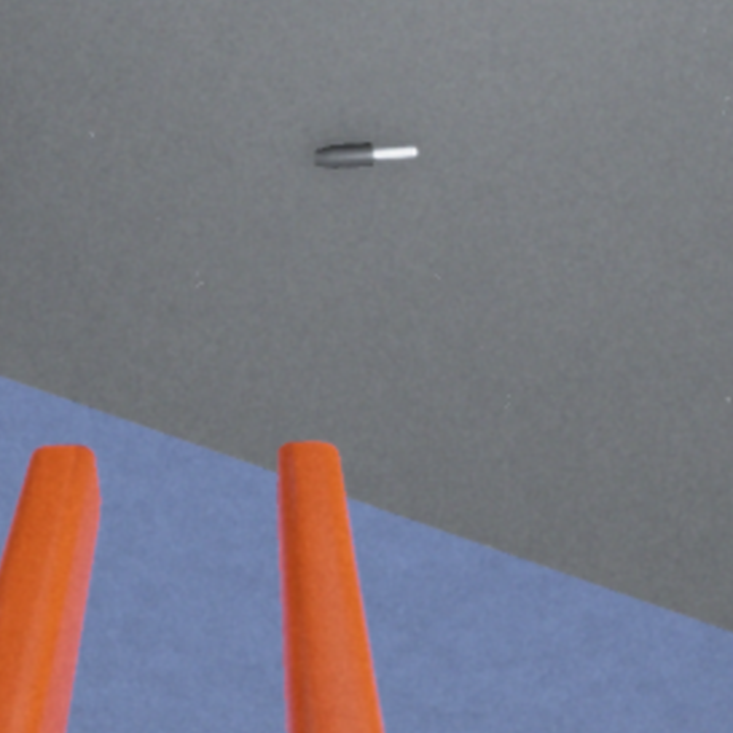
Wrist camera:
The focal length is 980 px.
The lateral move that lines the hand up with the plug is 53 millimeters right.
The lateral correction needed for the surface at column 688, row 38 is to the right.
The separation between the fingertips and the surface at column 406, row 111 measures 307 millimeters.
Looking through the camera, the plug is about 394 millimeters away.
